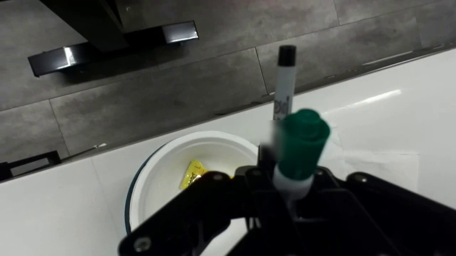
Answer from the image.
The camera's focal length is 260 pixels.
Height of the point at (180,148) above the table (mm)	72
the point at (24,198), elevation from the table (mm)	0
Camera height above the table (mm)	350
